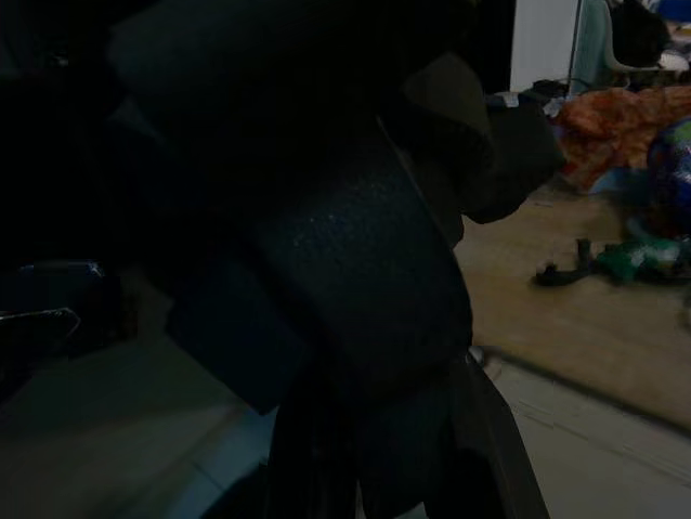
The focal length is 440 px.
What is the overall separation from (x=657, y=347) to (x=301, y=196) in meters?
0.265

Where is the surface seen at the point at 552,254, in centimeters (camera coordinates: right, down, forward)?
(15.8, -0.4, 33.7)

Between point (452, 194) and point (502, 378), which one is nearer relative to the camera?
point (452, 194)

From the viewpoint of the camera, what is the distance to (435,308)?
6.5 cm

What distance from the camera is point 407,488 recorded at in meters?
0.069

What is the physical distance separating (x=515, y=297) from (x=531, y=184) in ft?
0.723

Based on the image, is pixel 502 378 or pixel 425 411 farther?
pixel 502 378

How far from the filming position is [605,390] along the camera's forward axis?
0.226 meters

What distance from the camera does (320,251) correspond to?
0.197 ft

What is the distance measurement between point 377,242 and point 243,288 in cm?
2.1

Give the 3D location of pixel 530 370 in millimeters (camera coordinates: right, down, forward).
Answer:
(101, 60, 243)

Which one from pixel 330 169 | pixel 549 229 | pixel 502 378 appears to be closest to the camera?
pixel 330 169

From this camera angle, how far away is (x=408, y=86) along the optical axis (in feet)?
0.215

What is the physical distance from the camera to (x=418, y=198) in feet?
0.202

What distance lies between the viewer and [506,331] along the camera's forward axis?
272mm

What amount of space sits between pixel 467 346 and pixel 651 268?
0.942 ft

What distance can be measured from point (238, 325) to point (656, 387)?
0.237 metres

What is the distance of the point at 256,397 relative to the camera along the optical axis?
0.076 metres

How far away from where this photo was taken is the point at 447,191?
7.5cm

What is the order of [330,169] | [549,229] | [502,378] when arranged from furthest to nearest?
[549,229], [502,378], [330,169]

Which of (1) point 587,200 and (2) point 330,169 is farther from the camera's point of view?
(1) point 587,200

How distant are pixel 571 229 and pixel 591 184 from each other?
3.45 inches

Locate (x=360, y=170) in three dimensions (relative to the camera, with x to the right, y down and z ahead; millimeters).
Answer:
(2, -12, 60)
